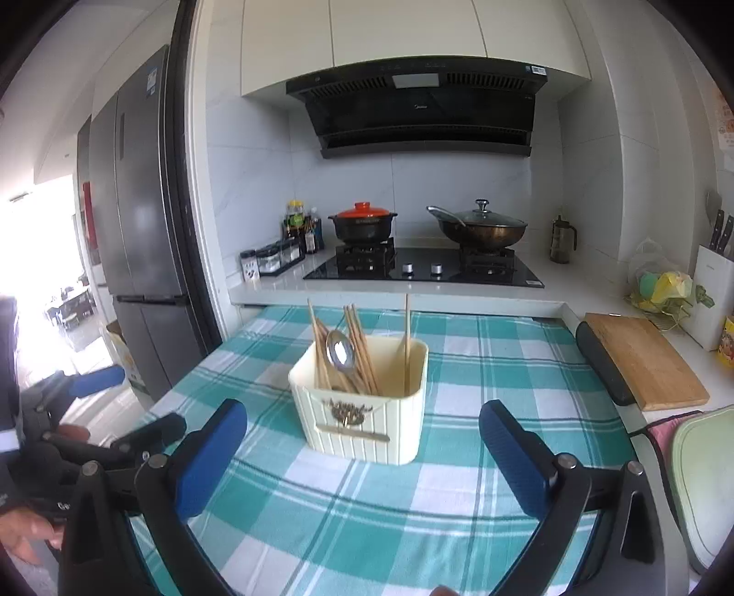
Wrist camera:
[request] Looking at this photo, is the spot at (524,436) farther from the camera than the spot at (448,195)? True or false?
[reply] false
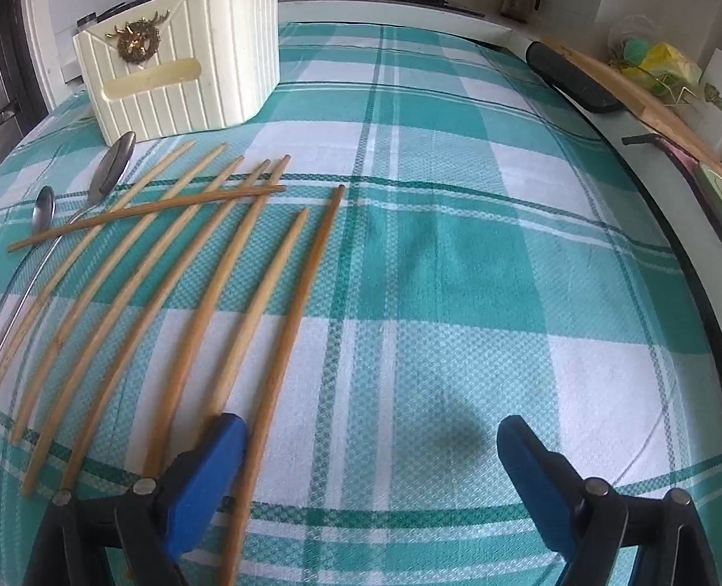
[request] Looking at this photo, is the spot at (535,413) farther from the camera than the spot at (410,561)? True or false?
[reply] true
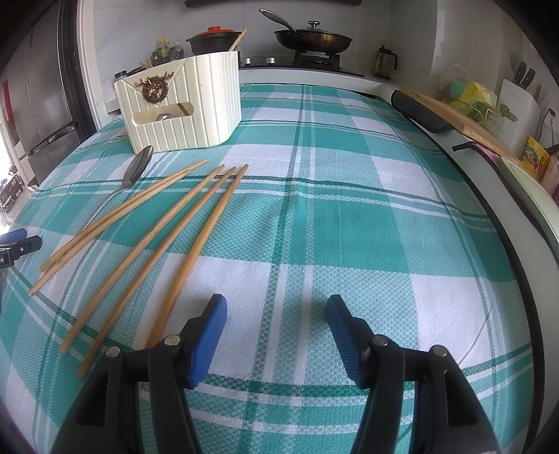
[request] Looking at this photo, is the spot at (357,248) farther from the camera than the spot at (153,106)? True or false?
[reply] false
